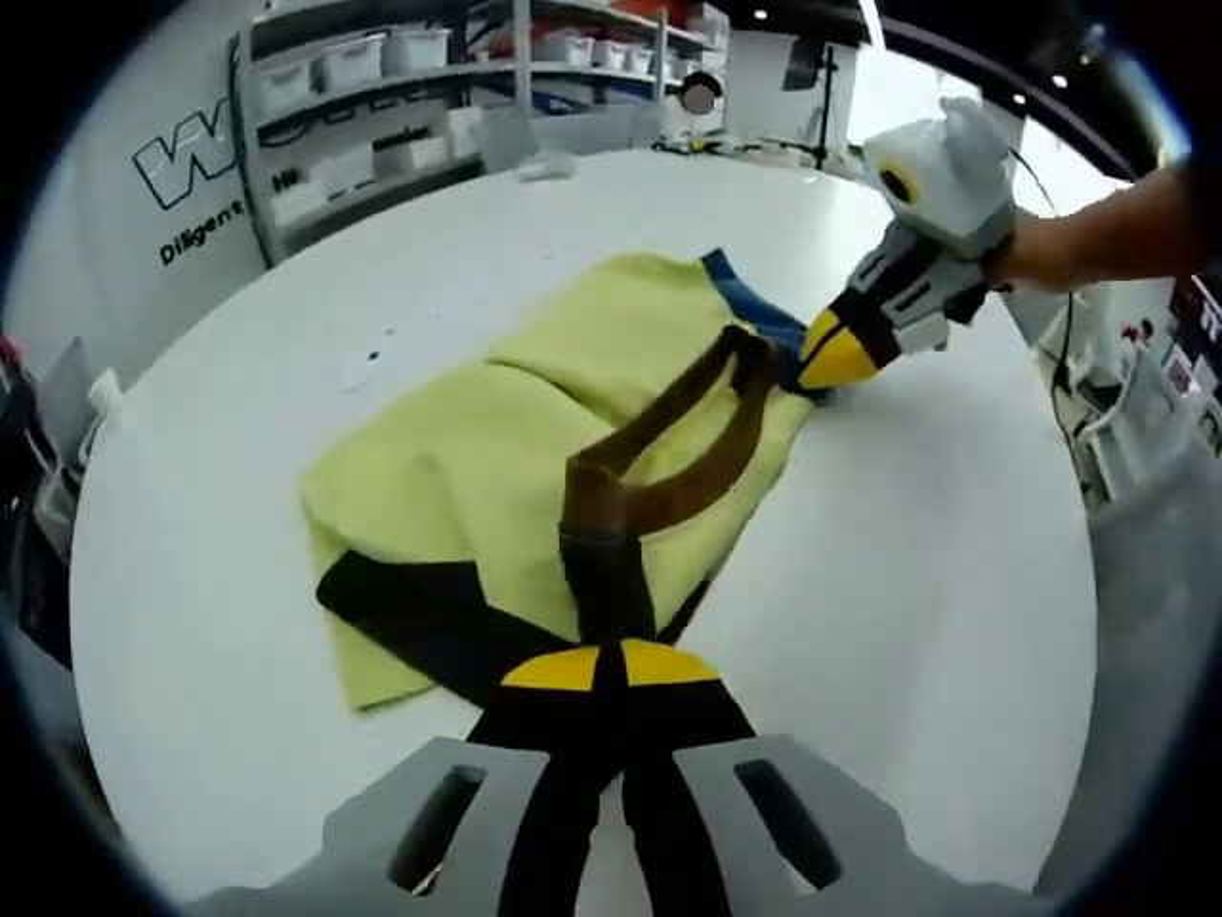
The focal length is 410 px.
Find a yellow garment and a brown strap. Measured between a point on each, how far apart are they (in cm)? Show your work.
Yellow garment: at (451, 476), depth ≈ 16.2 cm
Brown strap: at (600, 505), depth ≈ 13.8 cm
Offset in the image plane ≈ 6.5 cm
Depth offset = 16.2 − 13.8 = 2.4 cm
Straight-line distance = √(offset in the image plane² + depth offset²) = √(6.5² + 2.4²) = 6.9 cm
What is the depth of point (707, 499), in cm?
17.0
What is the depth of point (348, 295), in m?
0.348
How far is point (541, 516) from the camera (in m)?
0.160
